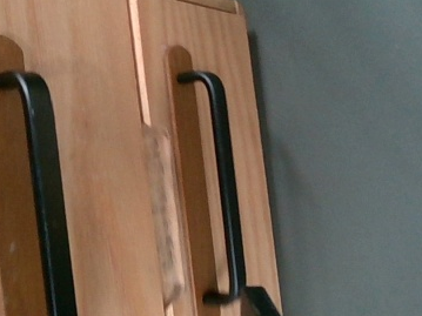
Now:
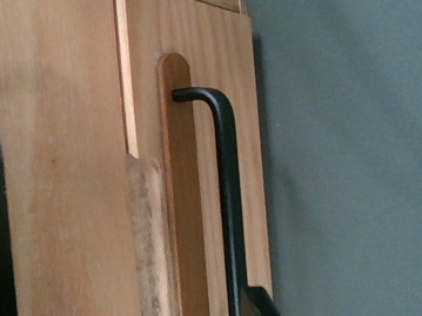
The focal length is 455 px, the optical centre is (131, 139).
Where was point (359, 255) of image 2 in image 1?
[344, 211]
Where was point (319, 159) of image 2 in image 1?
[307, 132]
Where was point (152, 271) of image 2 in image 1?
[165, 216]
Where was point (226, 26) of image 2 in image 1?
[223, 24]
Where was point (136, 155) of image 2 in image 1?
[150, 124]
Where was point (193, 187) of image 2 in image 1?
[196, 151]
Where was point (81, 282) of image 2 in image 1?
[109, 214]
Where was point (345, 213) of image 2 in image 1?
[331, 176]
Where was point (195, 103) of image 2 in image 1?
[196, 85]
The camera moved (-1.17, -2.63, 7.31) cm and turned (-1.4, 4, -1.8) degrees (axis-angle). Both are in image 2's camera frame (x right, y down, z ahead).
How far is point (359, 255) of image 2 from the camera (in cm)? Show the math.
Same point in image 1: (344, 211)
Lens distortion: small
Without the rotation = (344, 211) rotated by (1.4, -4, 1.8) degrees = (304, 204)
Shift in x = 304 − 359 = -55 px
Pixels from centre = 304 − 131 = 173 px
Depth = (focal length × move right − pixels from centre × move ahead) ÷ shift = (455 × (-1.17) − 173 × 7.31) ÷ (-55) = (-532.35 − 1264.63) ÷ (-55) = -1796.98 ÷ (-55) = 32.7 cm
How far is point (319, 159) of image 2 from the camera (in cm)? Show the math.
Same point in image 1: (307, 132)
Lens distortion: small
Without the rotation = (307, 132) rotated by (1.4, -4, 1.8) degrees = (272, 126)
Shift in x = 272 − 319 = -47 px
Pixels from centre = 272 − 131 = 141 px
Depth = (focal length × move right − pixels from centre × move ahead) ÷ shift = (455 × (-1.17) − 141 × 7.31) ÷ (-47) = (-532.35 − 1030.71) ÷ (-47) = -1563.06 ÷ (-47) = 33.3 cm
